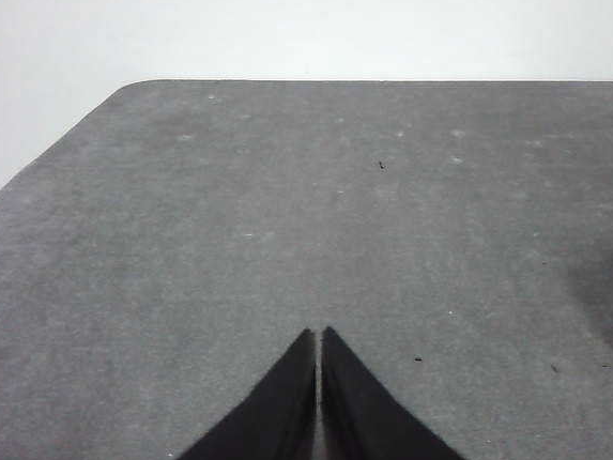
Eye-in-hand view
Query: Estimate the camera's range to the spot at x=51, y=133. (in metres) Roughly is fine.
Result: 0.73 metres, roughly.
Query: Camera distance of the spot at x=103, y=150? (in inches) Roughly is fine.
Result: Maybe 20 inches.
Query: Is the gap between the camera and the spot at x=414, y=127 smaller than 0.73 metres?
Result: Yes
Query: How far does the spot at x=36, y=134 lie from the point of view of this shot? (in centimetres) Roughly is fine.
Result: Close to 73 centimetres.
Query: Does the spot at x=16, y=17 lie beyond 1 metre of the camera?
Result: No
